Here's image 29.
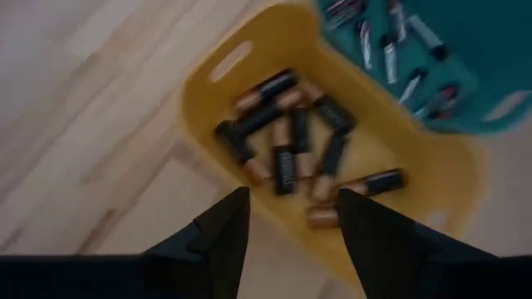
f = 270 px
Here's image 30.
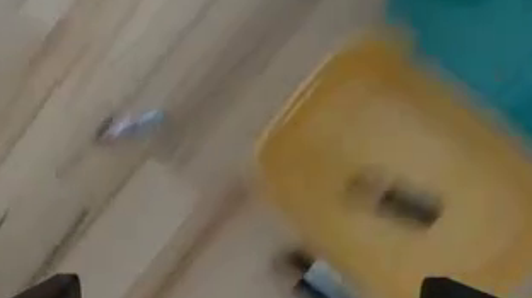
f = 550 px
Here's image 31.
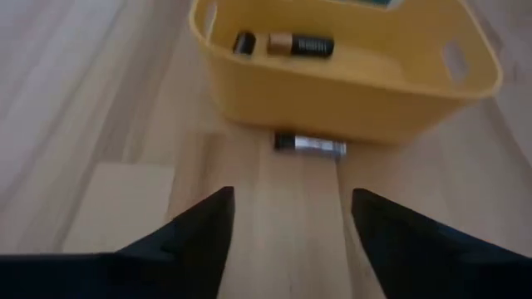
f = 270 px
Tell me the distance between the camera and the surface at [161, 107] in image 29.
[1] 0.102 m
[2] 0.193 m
[2] 0.193 m
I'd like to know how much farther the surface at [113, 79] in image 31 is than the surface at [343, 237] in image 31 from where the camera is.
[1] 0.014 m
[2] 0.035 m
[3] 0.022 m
[2] 0.035 m
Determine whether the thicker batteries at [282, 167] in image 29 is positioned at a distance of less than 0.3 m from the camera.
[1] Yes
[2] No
[1] Yes
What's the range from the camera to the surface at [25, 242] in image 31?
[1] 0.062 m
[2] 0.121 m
[2] 0.121 m
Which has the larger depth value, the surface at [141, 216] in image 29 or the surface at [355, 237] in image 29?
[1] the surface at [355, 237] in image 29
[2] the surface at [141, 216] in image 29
[2] the surface at [141, 216] in image 29
